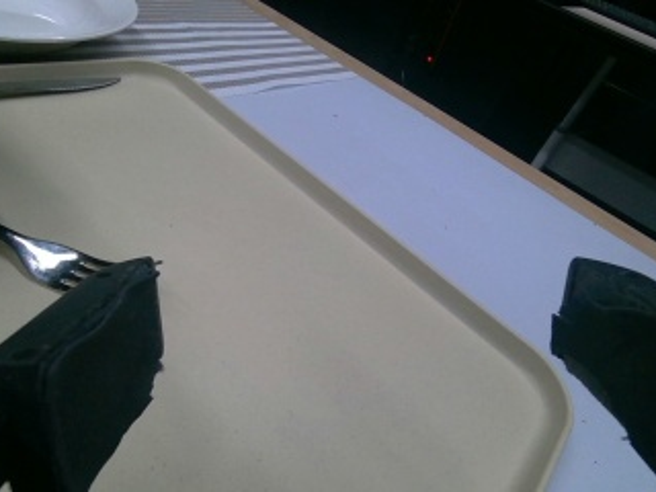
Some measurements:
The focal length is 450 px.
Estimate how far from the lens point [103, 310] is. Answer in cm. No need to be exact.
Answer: 7
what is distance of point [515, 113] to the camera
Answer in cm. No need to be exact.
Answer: 166
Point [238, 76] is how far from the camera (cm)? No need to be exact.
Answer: 41
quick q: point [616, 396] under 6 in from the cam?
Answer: yes
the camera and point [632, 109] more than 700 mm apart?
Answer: yes
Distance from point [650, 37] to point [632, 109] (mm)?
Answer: 397
